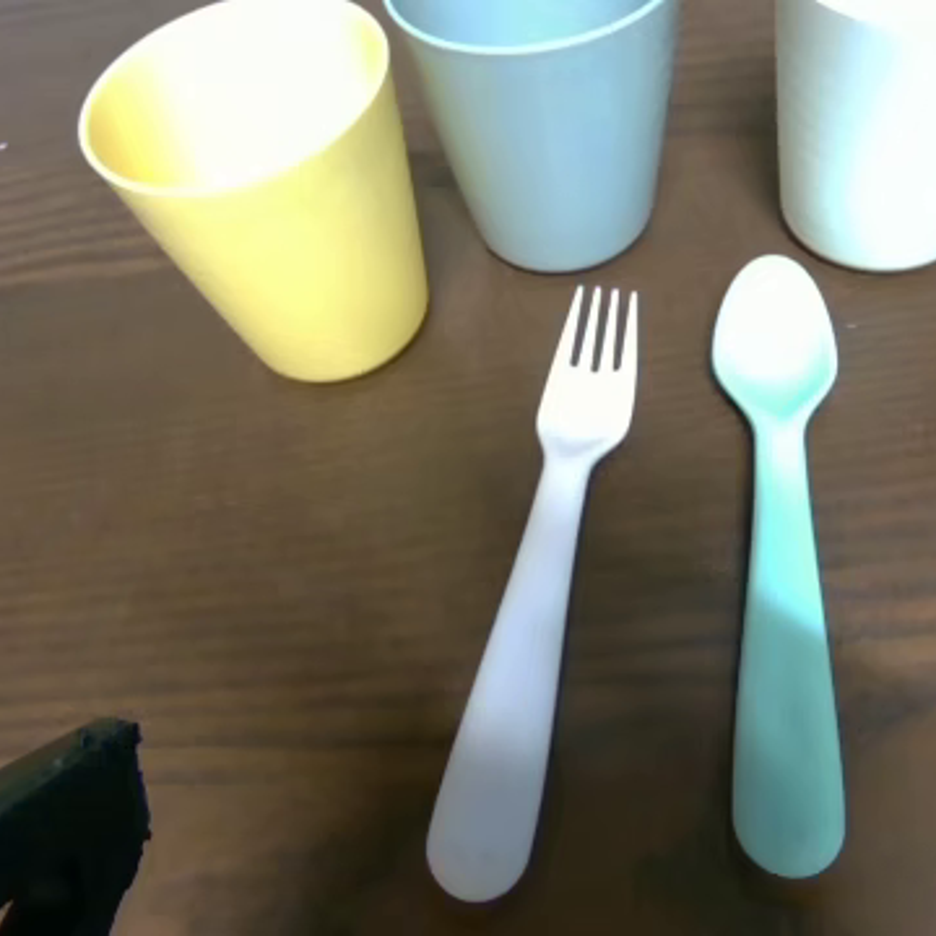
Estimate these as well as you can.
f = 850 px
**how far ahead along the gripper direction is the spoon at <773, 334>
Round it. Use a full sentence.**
The axial distance from the jaws to the spoon at <773, 334> is 16 cm.

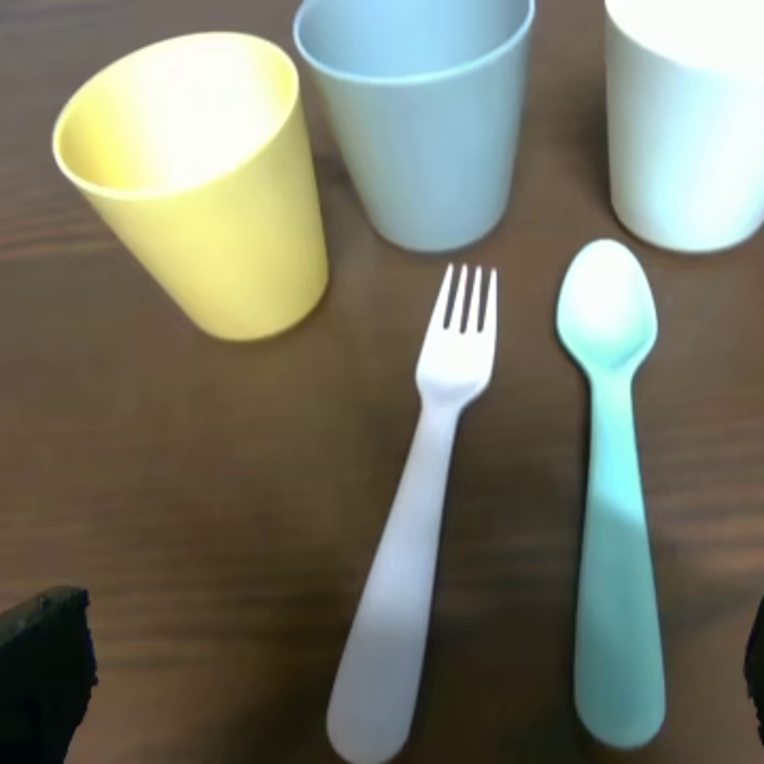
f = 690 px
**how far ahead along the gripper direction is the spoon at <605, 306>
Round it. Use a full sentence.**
The axial distance from the jaws to the spoon at <605, 306> is 16 cm.

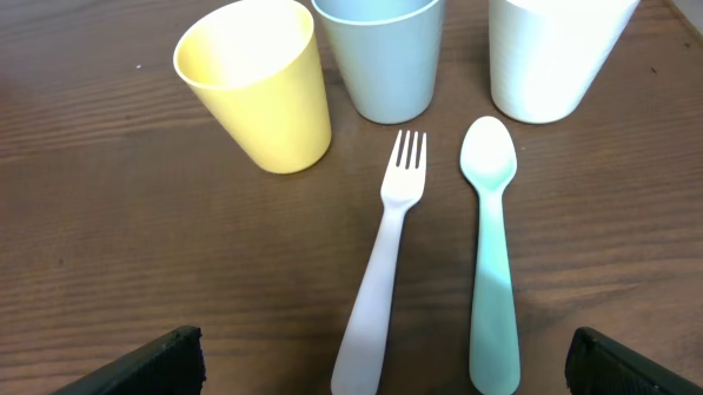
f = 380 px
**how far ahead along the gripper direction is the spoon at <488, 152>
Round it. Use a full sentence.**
The axial distance from the jaws to the spoon at <488, 152> is 16 cm.

